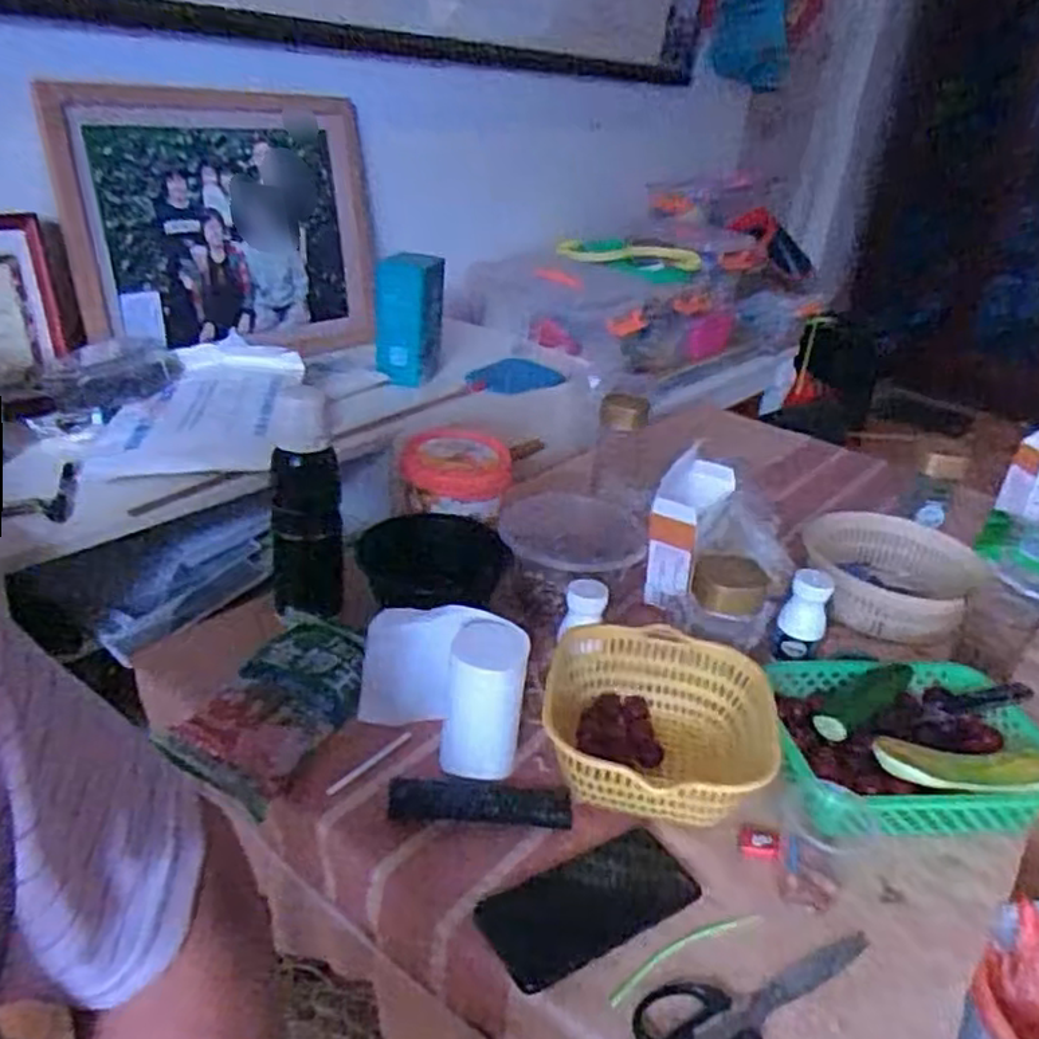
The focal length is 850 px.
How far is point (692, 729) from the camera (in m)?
0.715
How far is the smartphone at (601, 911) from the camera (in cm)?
64.0
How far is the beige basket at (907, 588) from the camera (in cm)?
103.4
